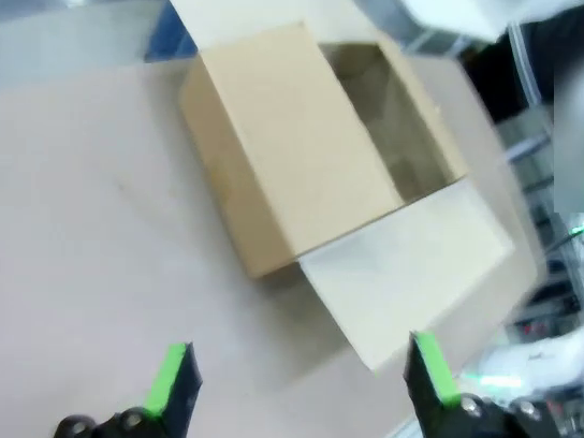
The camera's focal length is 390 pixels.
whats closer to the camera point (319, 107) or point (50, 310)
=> I'd say point (50, 310).
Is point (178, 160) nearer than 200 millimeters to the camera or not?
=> No
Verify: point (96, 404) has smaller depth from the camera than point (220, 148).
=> Yes
